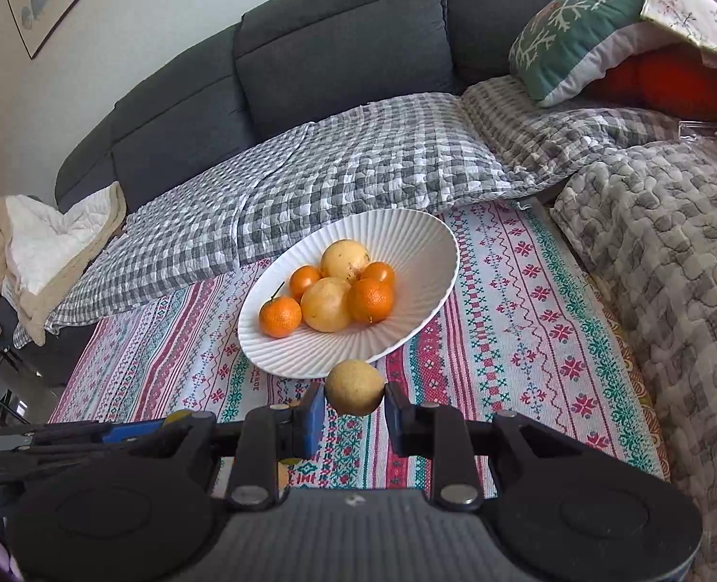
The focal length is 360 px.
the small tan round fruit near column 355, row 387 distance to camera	13.2 cm
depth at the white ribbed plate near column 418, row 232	33.4 cm
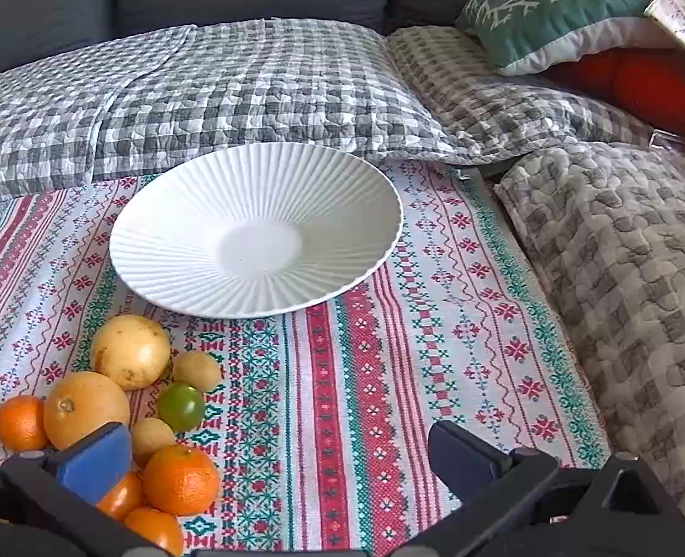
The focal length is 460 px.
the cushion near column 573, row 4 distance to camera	40.2 cm
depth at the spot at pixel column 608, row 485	6.9 cm
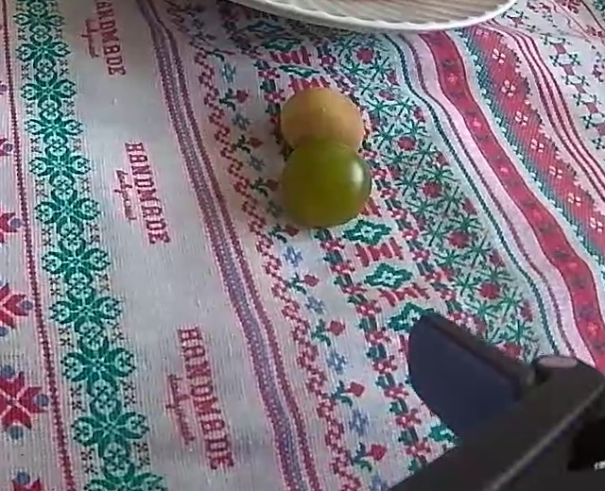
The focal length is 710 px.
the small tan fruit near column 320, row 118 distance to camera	22.7 cm
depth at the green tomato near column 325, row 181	21.4 cm
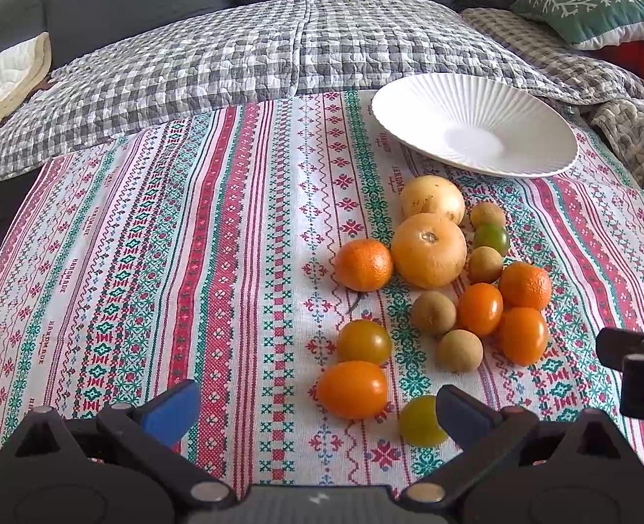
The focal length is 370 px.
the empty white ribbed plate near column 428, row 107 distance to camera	37.1 cm
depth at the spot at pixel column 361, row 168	33.4 cm
